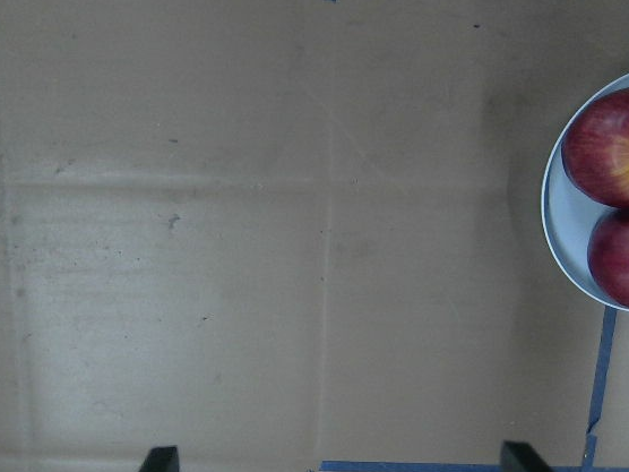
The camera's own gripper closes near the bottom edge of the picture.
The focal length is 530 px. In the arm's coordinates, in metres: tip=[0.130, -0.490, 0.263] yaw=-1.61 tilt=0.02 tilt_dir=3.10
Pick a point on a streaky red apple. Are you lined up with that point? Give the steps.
Streaky red apple: pixel (610, 142)
Going straight down, the gripper lands at: (315, 300)
Offset right in the image ≈ 0.184 m
Offset up in the image ≈ 0.111 m
Image right, in the arm's axes = (cos(yaw), sin(yaw)) = (cos(-1.61), sin(-1.61)) = (-0.039, -0.999)
Image up, in the arm's axes = (-sin(yaw), cos(yaw)) = (0.999, -0.039)
Move = offset right · image right + offset up · image up = 0.184 · (-0.039, -0.999) + 0.111 · (0.999, -0.039) = (0.104, -0.188) m
Target = tip + move = (0.130, -0.490) + (0.104, -0.188) = (0.234, -0.678) m
Length of the move = √(0.104² + (-0.188)²) = 0.215 m
Lined up (within 0.02 m)? 0.215 ≥ 0.02, so no
